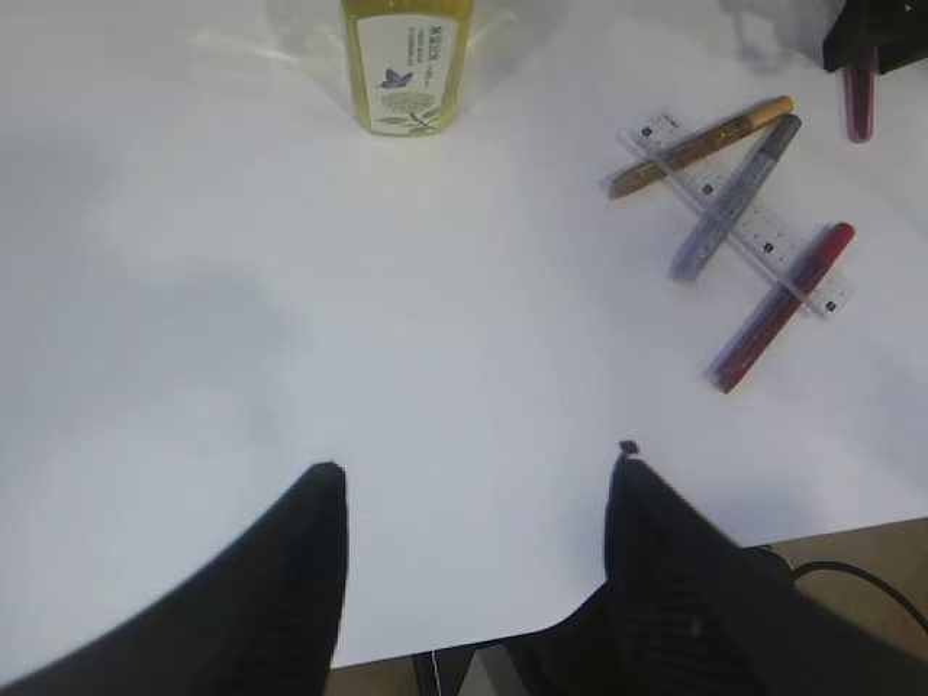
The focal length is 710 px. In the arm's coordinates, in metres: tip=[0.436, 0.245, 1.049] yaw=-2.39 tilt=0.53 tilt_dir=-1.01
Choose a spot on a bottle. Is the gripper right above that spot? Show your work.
Bottle: at (408, 44)
Where the gripper would land: (414, 458)
Offset right in the image: about -0.011 m
Offset up in the image: about 0.188 m
Image right, in the arm's axes = (cos(yaw), sin(yaw)) = (cos(-2.39), sin(-2.39)) = (-0.731, -0.683)
Image up, in the arm's axes = (-sin(yaw), cos(yaw)) = (0.683, -0.731)
Move = offset right * image right + offset up * image up = -0.011 * (-0.731, -0.683) + 0.188 * (0.683, -0.731) = (0.136, -0.130) m
Target = tip + move = (0.436, 0.245) + (0.136, -0.130) = (0.572, 0.115) m
Length of the move = sqrt(0.136^2 + (-0.130)^2) = 0.188 m
Lined up (within 0.02 m)? 0.188 >= 0.02, so no
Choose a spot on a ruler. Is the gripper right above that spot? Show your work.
Ruler: at (761, 235)
Where the gripper would land: (414, 458)
Offset right in the image: about 0.212 m
Offset up in the image: about 0.137 m
Image right, in the arm's axes = (cos(yaw), sin(yaw)) = (cos(-2.39), sin(-2.39)) = (-0.731, -0.683)
Image up, in the arm's axes = (-sin(yaw), cos(yaw)) = (0.683, -0.731)
Move = offset right * image right + offset up * image up = 0.212 * (-0.731, -0.683) + 0.137 * (0.683, -0.731) = (-0.061, -0.245) m
Target = tip + move = (0.436, 0.245) + (-0.061, -0.245) = (0.375, 0.000) m
Length of the move = sqrt((-0.061)^2 + (-0.245)^2) = 0.252 m
Lined up (within 0.02 m)? 0.252 >= 0.02, so no
